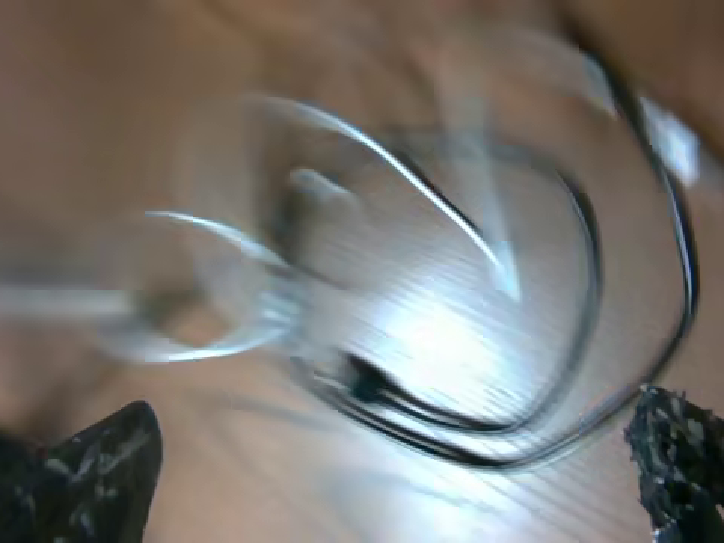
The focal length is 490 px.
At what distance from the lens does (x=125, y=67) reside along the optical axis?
301 millimetres

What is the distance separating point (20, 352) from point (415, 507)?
355 millimetres

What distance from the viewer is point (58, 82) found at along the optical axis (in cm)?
33.1

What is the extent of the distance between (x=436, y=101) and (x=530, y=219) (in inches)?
2.65

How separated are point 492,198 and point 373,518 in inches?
7.63

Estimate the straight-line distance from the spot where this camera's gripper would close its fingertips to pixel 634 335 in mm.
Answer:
153

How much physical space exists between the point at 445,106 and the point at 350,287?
10.2cm

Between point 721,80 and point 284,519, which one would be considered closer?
point 721,80

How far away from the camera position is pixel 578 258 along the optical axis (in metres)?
0.204

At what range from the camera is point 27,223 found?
1.238 ft

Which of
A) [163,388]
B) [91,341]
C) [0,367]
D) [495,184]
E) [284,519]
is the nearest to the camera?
[495,184]

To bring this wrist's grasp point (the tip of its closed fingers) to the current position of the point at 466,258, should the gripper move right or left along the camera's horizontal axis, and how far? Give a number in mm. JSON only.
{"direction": "right", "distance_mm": 45}

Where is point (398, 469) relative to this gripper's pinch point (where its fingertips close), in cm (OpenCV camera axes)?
(1.7, 7.4, 17.3)

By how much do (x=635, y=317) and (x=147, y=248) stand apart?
285mm

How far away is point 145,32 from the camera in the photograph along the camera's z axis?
28.8 centimetres

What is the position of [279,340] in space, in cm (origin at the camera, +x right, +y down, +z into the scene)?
(-4.7, 4.0, 28.8)

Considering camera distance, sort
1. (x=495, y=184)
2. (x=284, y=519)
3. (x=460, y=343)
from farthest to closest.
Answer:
1. (x=284, y=519)
2. (x=460, y=343)
3. (x=495, y=184)

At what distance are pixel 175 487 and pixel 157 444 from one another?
30.3 cm

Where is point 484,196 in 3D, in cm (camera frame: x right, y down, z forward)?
(5.5, -3.4, 21.7)

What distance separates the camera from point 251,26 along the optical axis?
0.835 ft

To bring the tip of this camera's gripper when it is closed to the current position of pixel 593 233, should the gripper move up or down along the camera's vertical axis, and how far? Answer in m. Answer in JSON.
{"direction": "up", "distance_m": 0.050}

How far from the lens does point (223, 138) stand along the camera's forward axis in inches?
10.91

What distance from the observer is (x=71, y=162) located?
0.341 meters

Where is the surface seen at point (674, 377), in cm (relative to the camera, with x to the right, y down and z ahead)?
(13.0, 4.4, 19.6)

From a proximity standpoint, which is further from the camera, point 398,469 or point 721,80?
point 398,469

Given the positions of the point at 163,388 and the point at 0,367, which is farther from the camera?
the point at 0,367

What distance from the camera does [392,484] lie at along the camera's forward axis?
27.1 centimetres
